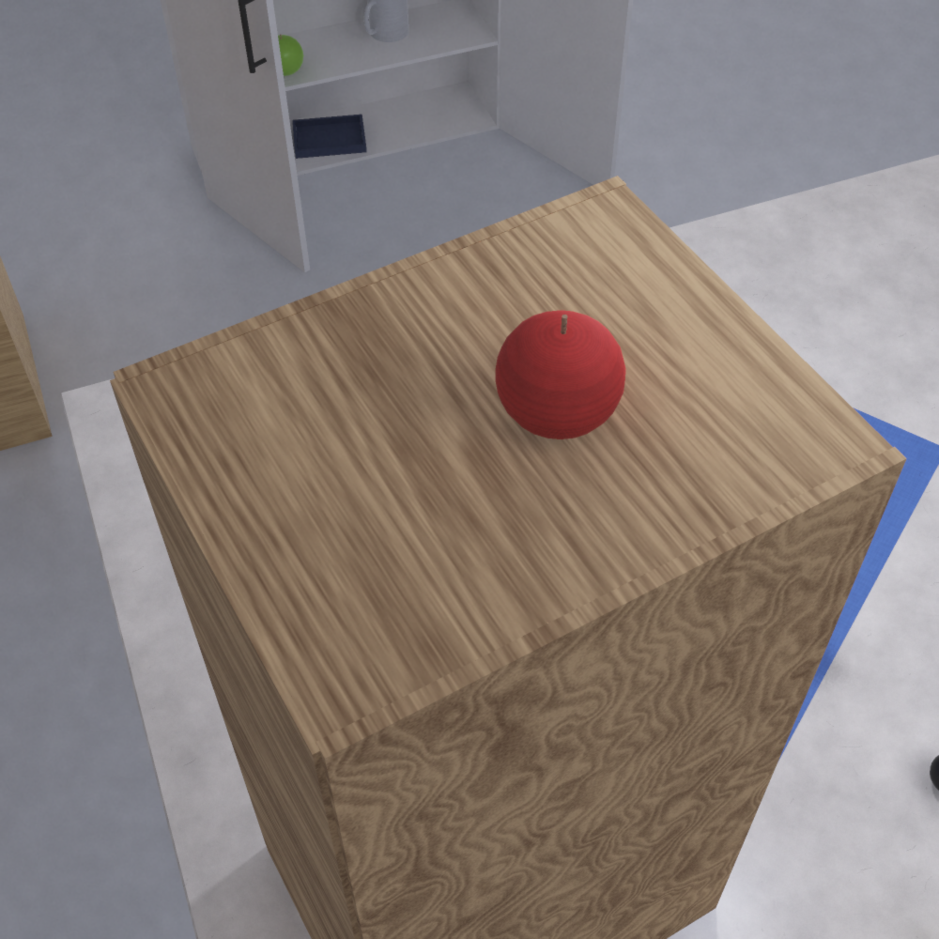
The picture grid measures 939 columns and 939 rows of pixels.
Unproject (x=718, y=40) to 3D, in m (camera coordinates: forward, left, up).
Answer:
(3.129, -0.617, 1.062)

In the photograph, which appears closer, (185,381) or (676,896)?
(185,381)

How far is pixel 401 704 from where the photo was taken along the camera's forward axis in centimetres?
51.9

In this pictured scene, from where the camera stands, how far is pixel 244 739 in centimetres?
80.9

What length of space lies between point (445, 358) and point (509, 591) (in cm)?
14.3

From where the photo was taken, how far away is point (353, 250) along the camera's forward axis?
2.658 meters

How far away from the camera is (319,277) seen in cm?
260.7

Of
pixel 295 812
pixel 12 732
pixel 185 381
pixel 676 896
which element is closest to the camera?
pixel 185 381

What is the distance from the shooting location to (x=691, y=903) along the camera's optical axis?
1.016 metres

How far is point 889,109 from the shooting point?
2.953 meters

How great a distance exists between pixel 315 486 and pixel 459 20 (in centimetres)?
241.2

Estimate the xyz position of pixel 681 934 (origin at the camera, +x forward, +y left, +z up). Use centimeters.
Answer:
(106.2, -17.8, -39.1)

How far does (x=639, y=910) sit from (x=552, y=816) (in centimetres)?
29.7

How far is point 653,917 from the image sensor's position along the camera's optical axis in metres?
0.982

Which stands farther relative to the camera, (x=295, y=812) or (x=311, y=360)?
(x=295, y=812)

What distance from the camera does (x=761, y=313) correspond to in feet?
4.990

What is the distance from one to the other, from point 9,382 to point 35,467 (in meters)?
0.174

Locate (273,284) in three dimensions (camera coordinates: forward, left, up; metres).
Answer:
(2.595, 0.402, 0.381)

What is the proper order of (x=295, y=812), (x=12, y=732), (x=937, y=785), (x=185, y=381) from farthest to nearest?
(x=12, y=732) → (x=937, y=785) → (x=295, y=812) → (x=185, y=381)

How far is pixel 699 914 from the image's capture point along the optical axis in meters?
1.057

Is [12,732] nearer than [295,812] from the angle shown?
No

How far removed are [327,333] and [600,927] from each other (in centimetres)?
51.1

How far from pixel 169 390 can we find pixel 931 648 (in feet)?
2.880
